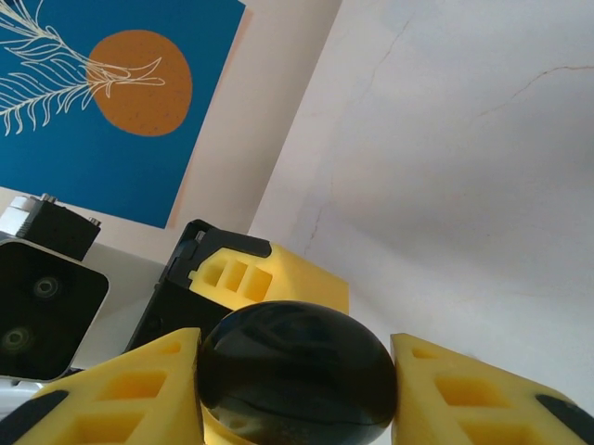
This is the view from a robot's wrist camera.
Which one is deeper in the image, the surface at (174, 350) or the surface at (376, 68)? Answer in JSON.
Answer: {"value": "surface at (376, 68)"}
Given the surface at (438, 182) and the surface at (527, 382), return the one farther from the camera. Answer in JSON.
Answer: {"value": "surface at (438, 182)"}
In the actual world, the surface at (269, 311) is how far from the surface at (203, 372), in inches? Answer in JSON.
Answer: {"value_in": 0.8}
